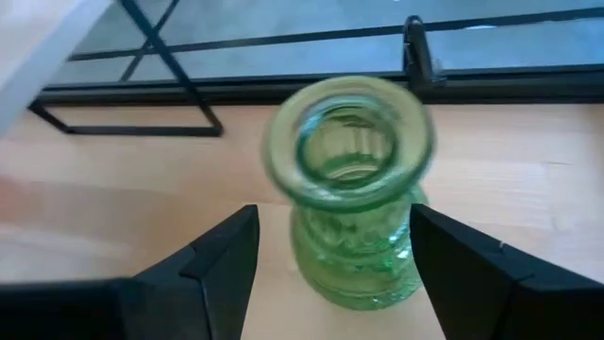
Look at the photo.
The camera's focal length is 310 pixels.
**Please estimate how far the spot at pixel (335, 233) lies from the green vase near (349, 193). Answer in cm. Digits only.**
4.7

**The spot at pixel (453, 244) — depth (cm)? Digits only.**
7.6

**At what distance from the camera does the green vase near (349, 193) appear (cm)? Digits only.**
8.2

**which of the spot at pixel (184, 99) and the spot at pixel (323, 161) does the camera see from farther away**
spot at pixel (184, 99)

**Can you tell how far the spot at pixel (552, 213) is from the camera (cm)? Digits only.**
18.9

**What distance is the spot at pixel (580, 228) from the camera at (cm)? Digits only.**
18.2

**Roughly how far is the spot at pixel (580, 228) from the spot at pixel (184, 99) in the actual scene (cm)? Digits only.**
33.2

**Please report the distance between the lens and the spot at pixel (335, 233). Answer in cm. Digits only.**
12.5

